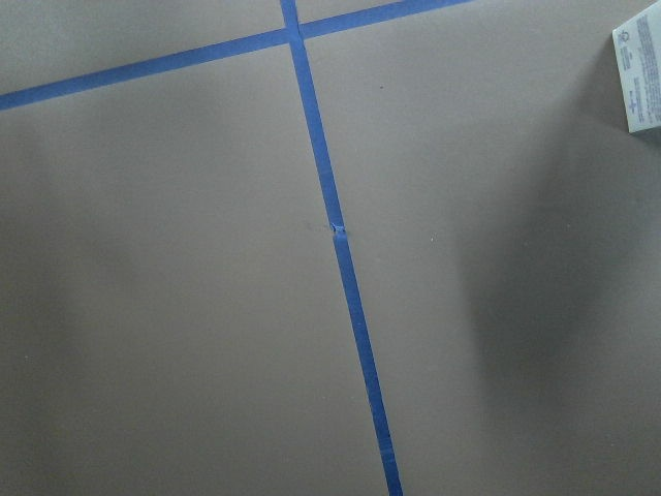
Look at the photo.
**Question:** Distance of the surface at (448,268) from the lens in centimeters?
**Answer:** 33.6 cm

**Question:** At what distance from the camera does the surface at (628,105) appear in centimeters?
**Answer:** 31.9 cm

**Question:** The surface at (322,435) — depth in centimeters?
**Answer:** 34.9 cm

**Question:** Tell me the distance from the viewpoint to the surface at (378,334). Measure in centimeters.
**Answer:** 34.1 cm

